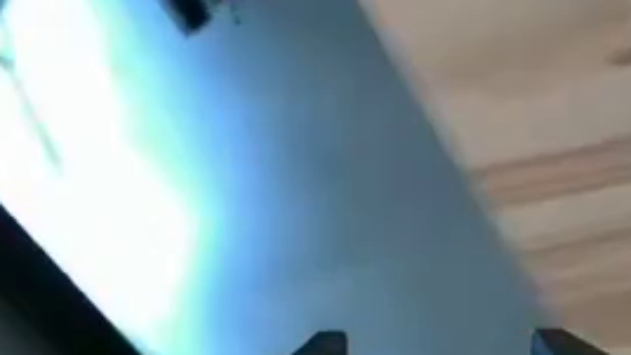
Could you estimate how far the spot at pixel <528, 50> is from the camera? 25.9 cm
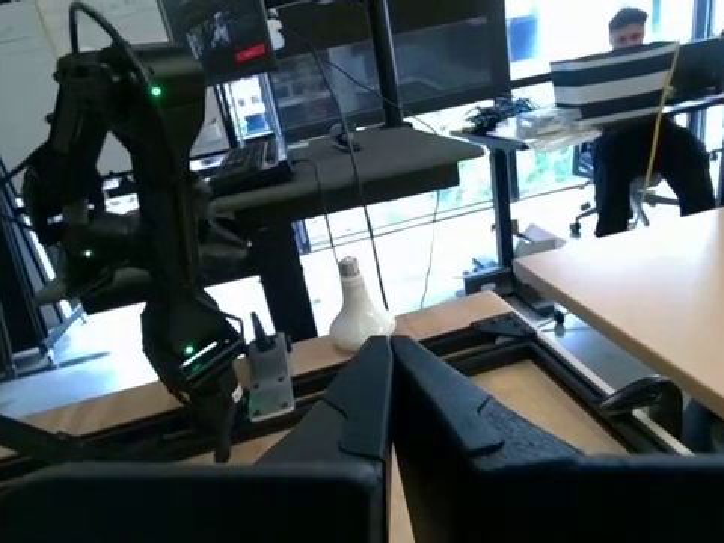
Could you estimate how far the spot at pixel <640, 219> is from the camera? 254.5 cm
